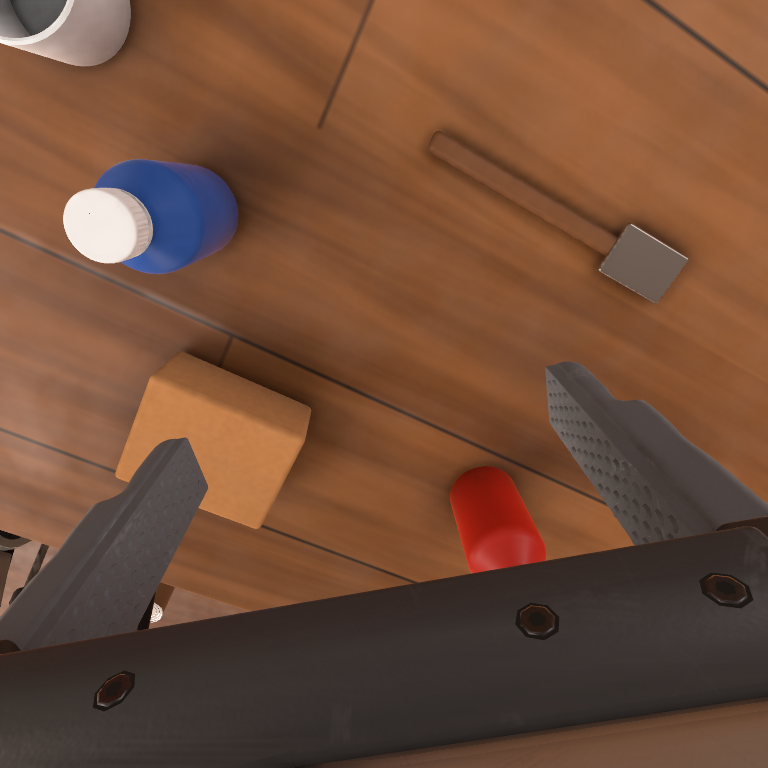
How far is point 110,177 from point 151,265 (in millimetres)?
40

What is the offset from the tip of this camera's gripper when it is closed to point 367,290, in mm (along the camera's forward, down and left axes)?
(170, -76, 6)

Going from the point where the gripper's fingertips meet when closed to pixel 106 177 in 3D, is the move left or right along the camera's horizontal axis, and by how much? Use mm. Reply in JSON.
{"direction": "left", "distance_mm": 119}

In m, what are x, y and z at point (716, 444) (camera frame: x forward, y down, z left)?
(0.379, 0.047, -0.260)

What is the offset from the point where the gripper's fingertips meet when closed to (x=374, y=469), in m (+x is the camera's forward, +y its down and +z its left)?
(0.222, 0.052, 0.003)

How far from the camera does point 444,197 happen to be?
30.2 centimetres

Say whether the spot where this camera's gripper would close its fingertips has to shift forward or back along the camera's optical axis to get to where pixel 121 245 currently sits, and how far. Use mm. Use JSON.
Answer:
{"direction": "forward", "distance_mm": 38}

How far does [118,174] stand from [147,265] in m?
0.040

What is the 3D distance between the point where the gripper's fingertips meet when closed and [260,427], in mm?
166

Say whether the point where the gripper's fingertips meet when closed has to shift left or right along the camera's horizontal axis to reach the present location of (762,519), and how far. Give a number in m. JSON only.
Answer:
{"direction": "right", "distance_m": 0.063}

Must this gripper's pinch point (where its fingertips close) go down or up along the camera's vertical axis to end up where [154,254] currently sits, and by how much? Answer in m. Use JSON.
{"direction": "up", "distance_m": 0.073}

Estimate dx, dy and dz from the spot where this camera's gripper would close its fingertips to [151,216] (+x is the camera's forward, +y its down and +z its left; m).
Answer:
(0.057, -0.086, 0.095)

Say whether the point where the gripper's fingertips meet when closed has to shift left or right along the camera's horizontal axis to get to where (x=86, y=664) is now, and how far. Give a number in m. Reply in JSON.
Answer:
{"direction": "left", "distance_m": 0.033}

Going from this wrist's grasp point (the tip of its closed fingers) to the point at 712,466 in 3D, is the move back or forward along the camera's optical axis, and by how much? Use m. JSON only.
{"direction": "back", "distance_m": 0.062}

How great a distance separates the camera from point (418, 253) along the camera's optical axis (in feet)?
1.030

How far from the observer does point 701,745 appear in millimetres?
40

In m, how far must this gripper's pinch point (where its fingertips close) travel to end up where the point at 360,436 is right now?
0.213

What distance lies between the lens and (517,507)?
1.082ft

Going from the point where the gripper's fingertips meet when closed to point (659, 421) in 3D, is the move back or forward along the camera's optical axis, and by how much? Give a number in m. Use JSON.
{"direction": "back", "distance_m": 0.046}

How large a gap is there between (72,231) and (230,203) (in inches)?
4.26
